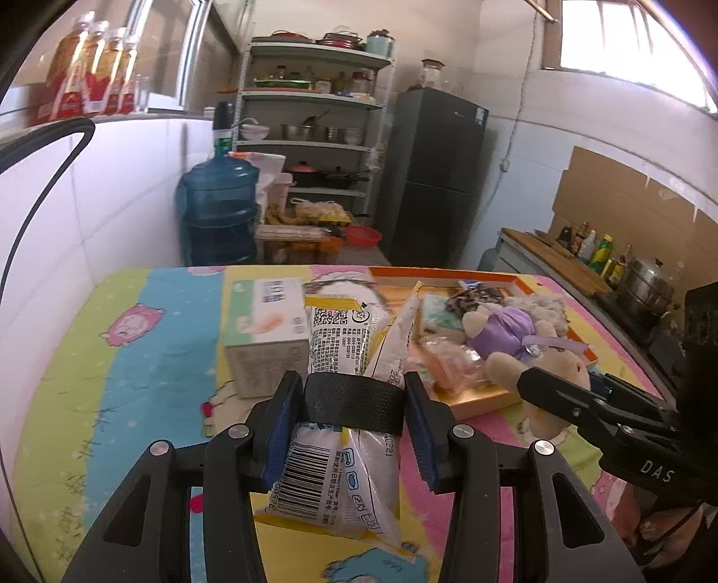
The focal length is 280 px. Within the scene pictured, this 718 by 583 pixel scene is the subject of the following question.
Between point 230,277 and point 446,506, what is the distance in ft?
1.220

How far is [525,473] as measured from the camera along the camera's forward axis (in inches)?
2.36

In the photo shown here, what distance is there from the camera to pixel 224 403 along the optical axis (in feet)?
0.680

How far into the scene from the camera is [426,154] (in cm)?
165.3

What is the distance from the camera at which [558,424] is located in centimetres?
10.9

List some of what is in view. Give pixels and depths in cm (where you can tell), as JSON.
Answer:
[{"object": "dark fridge", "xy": [430, 179], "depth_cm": 177.0}, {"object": "tray", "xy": [475, 398]}, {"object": "blue water jug", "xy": [220, 210]}]

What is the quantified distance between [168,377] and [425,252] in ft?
6.994

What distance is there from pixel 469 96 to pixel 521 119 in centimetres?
73.4

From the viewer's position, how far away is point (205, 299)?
12.47 inches

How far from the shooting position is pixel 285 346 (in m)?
0.194

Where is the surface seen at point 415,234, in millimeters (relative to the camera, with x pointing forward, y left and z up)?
(2016, -466, 553)

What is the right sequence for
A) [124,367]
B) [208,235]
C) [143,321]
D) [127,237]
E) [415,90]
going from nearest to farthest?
[124,367] → [143,321] → [127,237] → [208,235] → [415,90]

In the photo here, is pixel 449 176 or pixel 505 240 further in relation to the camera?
pixel 449 176

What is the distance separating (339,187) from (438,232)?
2.742ft

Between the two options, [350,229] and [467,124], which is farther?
[467,124]

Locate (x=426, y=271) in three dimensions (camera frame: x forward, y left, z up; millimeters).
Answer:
(401, -108, 53)

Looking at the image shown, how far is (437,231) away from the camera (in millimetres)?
2052

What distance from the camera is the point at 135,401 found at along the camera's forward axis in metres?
0.182
